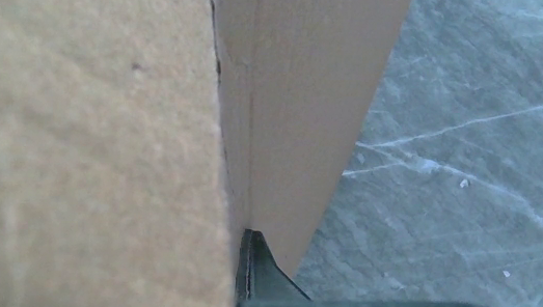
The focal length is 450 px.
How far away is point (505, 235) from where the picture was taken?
35.0 centimetres

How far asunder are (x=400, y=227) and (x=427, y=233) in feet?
0.070

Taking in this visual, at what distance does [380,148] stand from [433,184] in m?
0.052

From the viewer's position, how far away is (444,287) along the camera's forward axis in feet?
1.094

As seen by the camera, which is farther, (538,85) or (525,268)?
(538,85)

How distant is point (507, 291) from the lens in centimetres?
33.2

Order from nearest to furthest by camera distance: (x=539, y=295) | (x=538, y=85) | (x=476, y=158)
(x=539, y=295)
(x=476, y=158)
(x=538, y=85)

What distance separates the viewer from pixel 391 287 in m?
0.334

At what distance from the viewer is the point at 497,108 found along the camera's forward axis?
401mm

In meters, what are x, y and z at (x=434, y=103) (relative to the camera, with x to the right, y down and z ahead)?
(0.143, -0.044, 0.404)

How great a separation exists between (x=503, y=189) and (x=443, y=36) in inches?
6.17

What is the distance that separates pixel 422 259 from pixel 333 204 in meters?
0.079

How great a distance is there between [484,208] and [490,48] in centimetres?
16.1

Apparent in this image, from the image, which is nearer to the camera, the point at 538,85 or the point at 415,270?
the point at 415,270

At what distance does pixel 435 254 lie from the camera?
1.132 feet

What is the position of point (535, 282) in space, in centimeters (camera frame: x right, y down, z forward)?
(19.8, 9.7, 33.4)

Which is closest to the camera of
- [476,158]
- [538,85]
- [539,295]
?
[539,295]

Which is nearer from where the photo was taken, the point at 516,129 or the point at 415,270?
the point at 415,270

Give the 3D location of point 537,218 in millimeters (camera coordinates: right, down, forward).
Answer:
(210, 52, 356)

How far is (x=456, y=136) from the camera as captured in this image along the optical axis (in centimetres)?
38.9

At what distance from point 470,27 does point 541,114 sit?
10.6 cm

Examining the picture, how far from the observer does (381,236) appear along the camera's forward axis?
0.352 metres

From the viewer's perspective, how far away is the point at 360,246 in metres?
0.348
